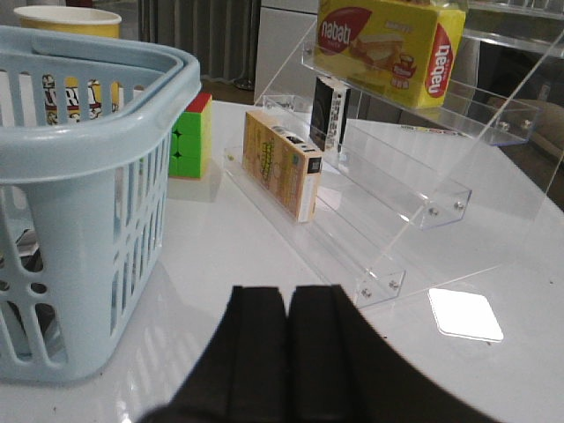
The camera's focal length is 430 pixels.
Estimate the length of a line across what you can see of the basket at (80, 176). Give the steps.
Real size ≈ 25.5 cm
Opposite edges: (100, 37), (100, 367)
Apparent size = 367 − 37 = 330 px
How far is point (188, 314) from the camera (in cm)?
35.6
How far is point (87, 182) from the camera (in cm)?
20.1
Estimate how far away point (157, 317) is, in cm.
34.8
